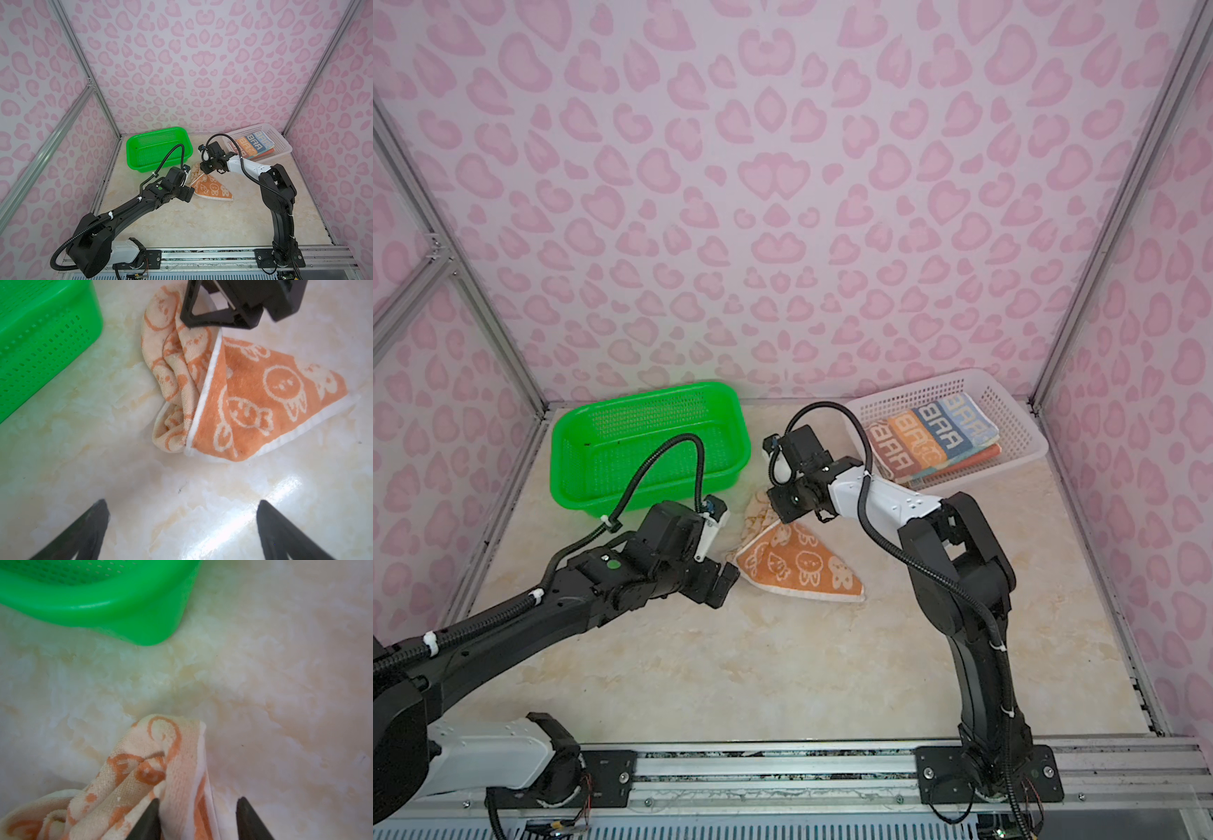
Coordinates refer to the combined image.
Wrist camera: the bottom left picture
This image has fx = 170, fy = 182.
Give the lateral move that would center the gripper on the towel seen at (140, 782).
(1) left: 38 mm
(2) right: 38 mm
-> 1
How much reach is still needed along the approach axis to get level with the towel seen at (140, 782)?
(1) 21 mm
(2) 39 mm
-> 1
